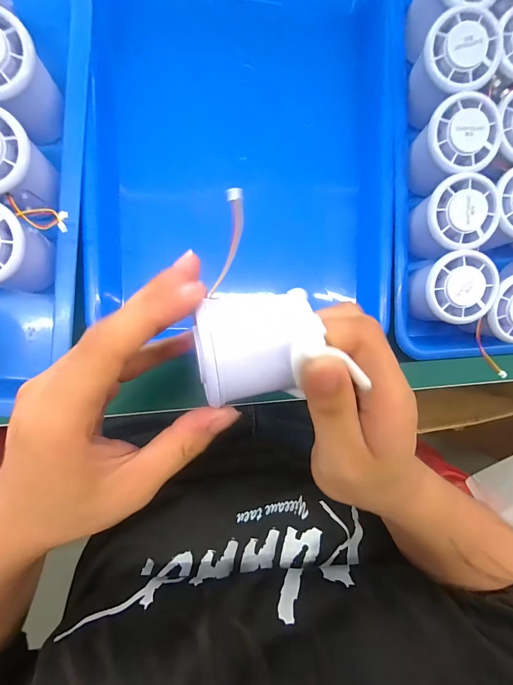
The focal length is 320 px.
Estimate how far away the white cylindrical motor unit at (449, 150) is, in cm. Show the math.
Edge pixels: (487, 96), (413, 192)
Physical size ≈ 9.7 cm
Size in pixels = √((487 − 413)² + (192 − 96)²) = 121 px
Distance from the camera = focal length × physical size ÷ size in pixels = 320 × 9.7 ÷ 121 = 25.7 cm
